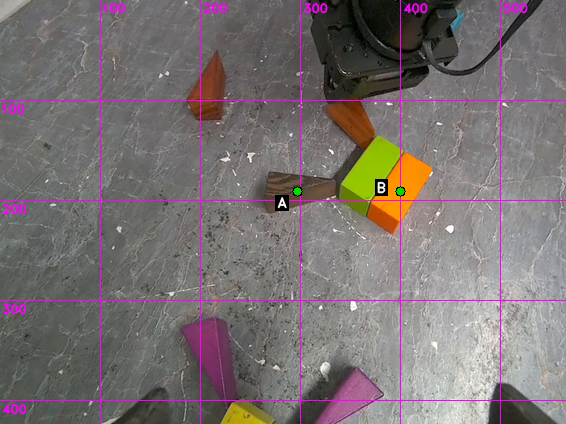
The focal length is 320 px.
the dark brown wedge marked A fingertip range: 0.199 meters
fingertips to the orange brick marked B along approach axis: 0.197 meters
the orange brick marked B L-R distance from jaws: Right: 0.059 meters
